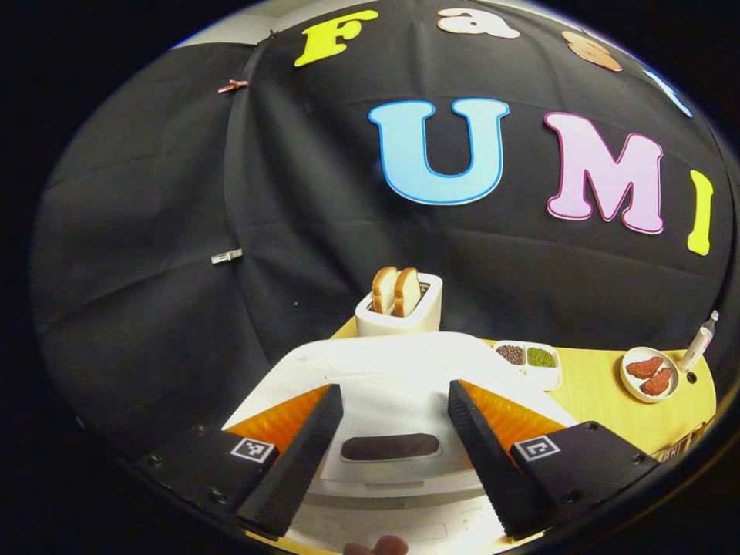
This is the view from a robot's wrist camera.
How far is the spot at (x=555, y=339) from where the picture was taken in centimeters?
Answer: 49.8 centimeters
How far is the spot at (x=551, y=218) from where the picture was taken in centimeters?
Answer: 41.3 centimeters
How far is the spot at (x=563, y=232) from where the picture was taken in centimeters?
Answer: 41.1 centimeters
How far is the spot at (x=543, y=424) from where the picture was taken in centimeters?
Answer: 7.1 centimeters
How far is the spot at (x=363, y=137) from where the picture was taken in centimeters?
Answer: 50.4 centimeters
